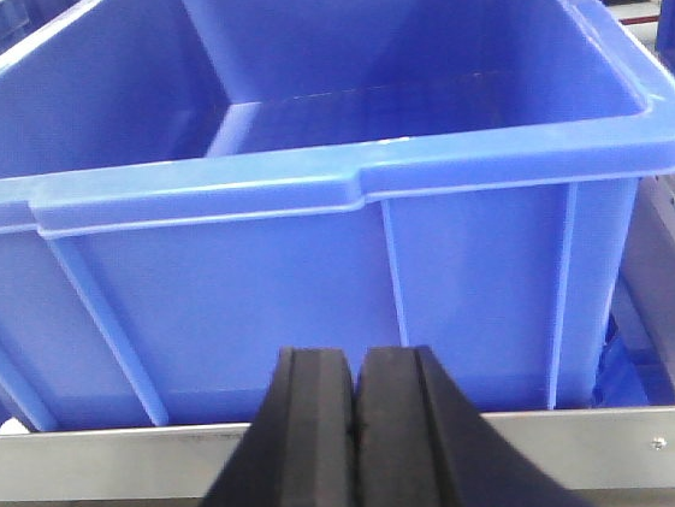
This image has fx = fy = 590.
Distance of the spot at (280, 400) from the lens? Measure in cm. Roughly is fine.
The depth of the spot at (280, 400) is 9cm.
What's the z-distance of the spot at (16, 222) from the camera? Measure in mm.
The range from the camera to the spot at (16, 222) is 230mm.
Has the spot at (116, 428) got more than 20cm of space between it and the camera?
yes
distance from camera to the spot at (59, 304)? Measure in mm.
The spot at (59, 304) sits 266mm from the camera.
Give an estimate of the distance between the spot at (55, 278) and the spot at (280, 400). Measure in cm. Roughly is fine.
The distance from the spot at (55, 278) to the spot at (280, 400) is 20cm.
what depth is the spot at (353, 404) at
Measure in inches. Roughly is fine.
The spot at (353, 404) sits 4in from the camera.
